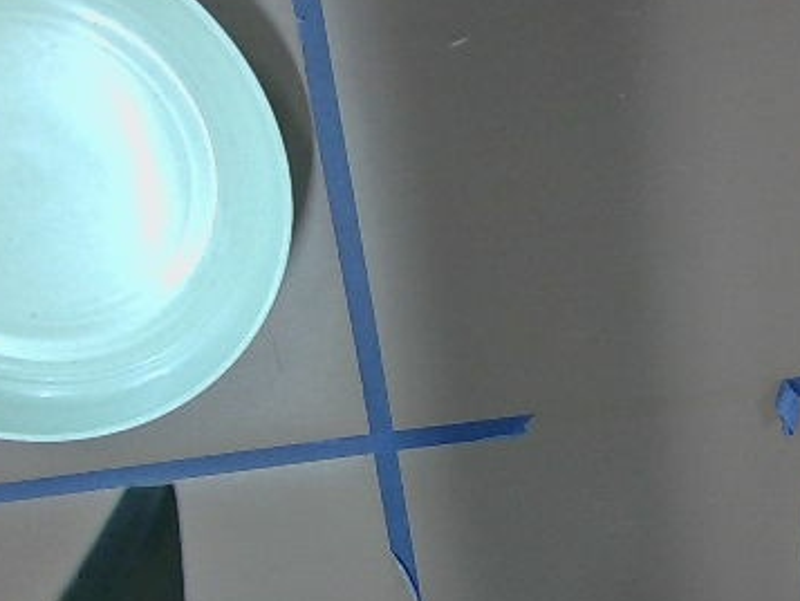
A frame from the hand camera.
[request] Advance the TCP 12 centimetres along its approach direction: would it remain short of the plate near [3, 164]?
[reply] Yes.
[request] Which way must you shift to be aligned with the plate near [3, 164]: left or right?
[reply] Left.
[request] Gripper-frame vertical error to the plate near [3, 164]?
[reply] Up: 2.4 centimetres.
